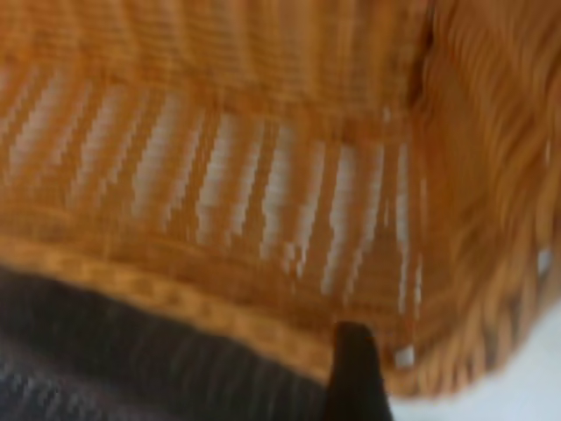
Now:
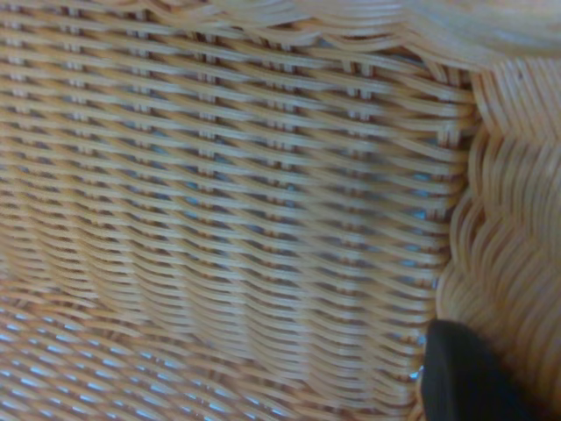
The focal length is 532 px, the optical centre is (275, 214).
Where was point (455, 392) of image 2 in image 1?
on the gripper
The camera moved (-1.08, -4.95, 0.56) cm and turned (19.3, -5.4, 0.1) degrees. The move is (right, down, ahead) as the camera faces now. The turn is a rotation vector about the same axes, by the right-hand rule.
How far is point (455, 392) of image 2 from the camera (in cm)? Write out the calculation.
In image 1: it moves with the camera, so can't triangulate
Depth by eye ≈ 9.4 cm
